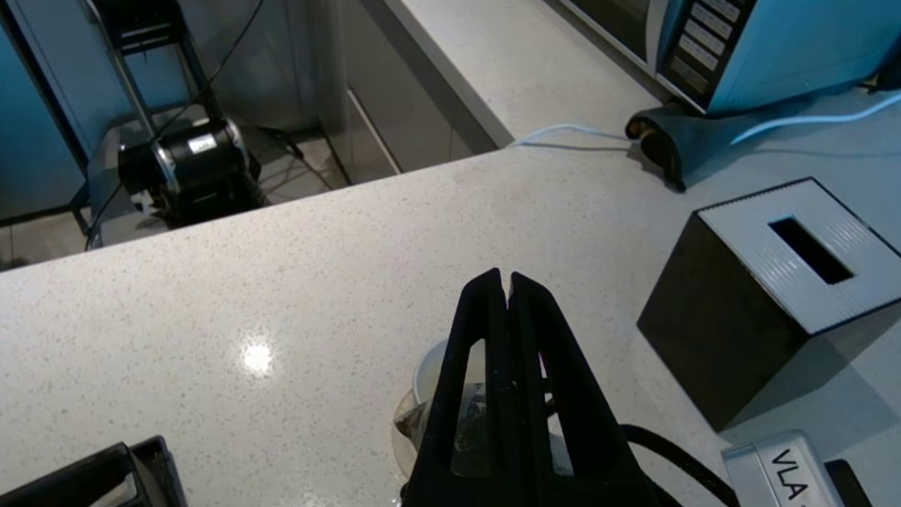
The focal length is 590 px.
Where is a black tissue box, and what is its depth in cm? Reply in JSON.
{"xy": [782, 289], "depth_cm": 42.6}
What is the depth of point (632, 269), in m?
0.642
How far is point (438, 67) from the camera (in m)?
0.918
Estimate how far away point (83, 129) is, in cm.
157.1
